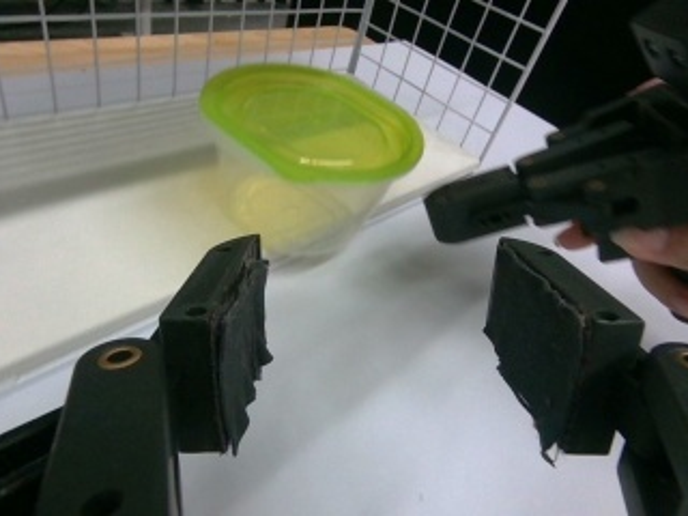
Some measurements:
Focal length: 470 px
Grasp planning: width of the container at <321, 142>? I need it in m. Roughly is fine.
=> 0.10
